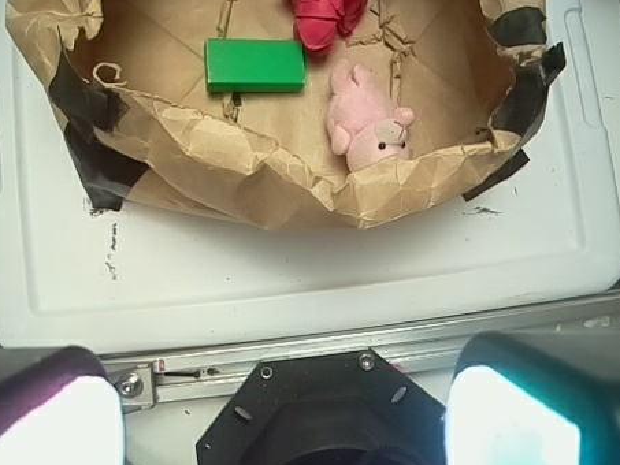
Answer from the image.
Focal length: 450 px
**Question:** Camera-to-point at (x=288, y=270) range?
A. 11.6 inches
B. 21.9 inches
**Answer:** A

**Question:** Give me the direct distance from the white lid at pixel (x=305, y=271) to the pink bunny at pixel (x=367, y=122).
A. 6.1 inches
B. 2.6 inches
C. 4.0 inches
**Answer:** C

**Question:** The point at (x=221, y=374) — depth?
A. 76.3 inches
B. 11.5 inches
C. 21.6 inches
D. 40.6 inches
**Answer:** B

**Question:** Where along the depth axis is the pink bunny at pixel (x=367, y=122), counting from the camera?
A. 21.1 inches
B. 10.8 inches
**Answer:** B

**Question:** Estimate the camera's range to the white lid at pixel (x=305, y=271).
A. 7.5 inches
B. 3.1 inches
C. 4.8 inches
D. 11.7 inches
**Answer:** D

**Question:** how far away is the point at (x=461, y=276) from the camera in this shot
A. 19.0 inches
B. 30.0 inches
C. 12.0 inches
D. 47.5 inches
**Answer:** C

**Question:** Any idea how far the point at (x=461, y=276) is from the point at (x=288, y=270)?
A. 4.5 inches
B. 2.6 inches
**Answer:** A

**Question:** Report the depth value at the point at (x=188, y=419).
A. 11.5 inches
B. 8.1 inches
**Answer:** A

